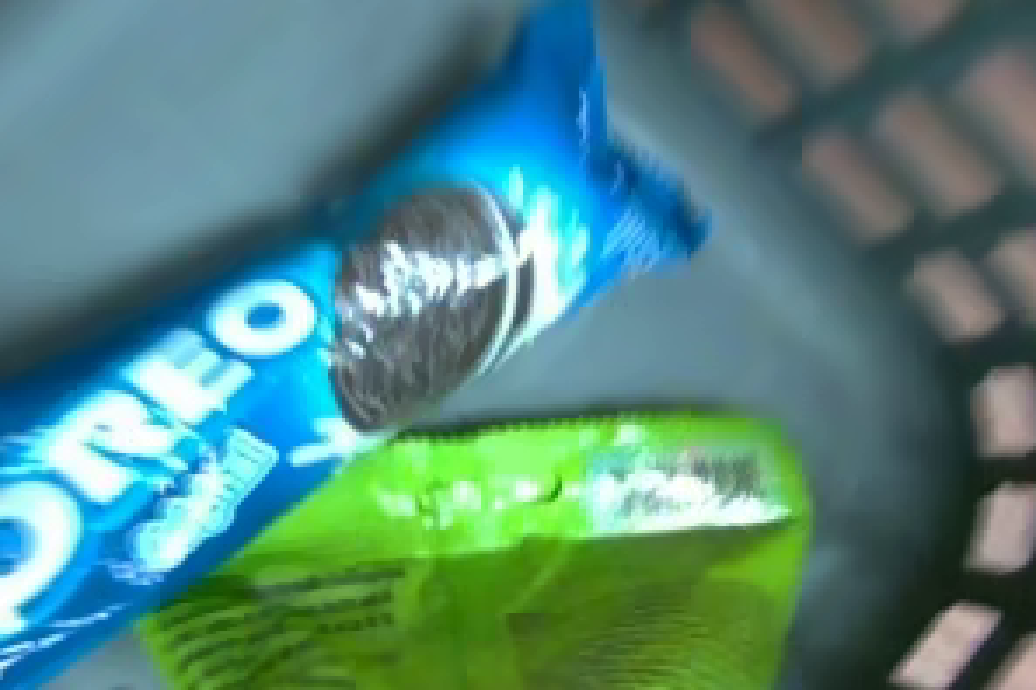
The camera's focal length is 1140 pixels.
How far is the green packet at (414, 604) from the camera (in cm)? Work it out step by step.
Actual span ≈ 12.7 cm
Edge pixels: (172, 604), (793, 604)
Span in the image = 793 - 172 = 621 px
Distance = focal length * actual span / span in the image = 1140 * 12.7 / 621 = 23.3 cm
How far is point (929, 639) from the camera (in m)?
0.235
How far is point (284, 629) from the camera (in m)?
0.224
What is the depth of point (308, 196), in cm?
25.2
